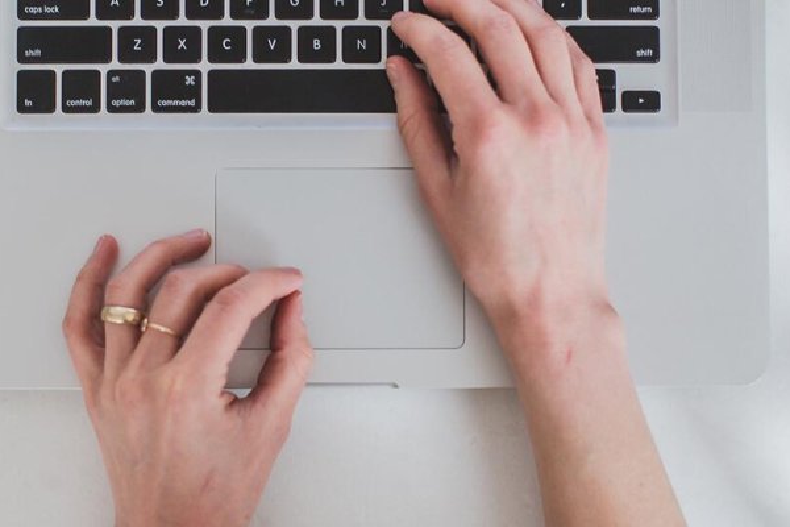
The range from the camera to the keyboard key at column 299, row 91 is twenty-one inches.
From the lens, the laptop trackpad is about twenty-one inches away.
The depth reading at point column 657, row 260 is twenty-two inches.
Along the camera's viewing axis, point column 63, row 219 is twenty-two inches out.
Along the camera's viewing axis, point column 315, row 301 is twenty-two inches out.
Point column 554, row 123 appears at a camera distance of twenty-one inches.
